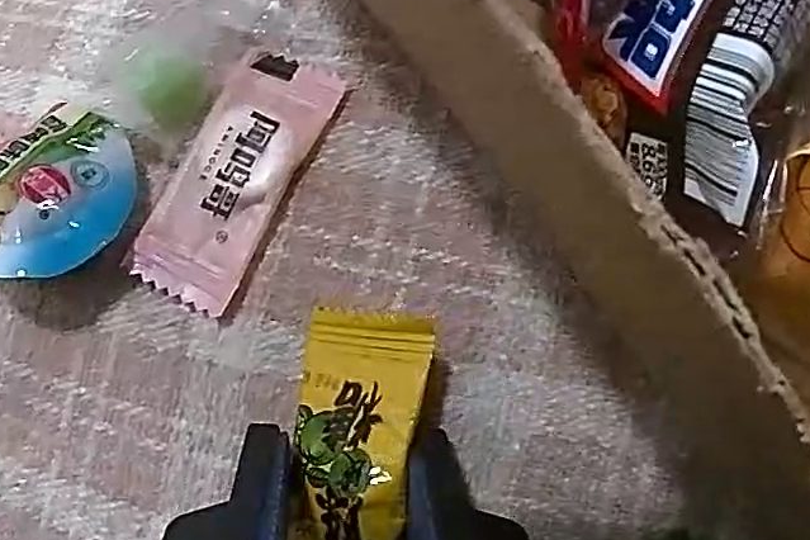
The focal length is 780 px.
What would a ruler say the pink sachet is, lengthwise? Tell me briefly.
Roughly 41 mm.
